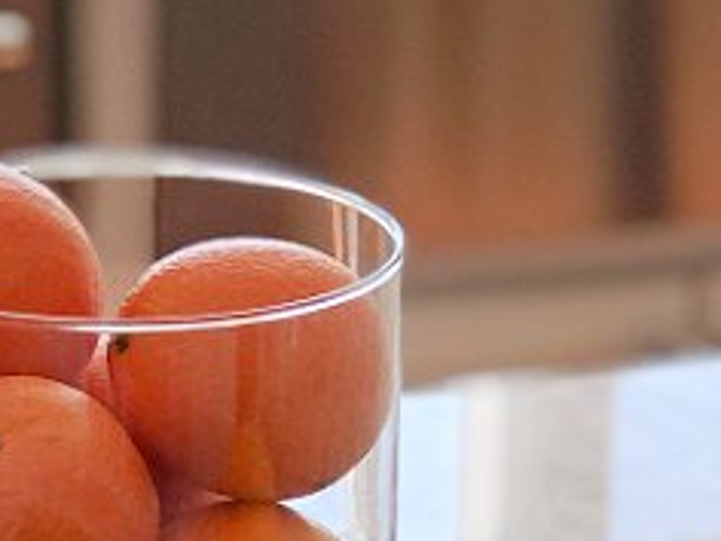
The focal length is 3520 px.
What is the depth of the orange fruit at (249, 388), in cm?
77.1
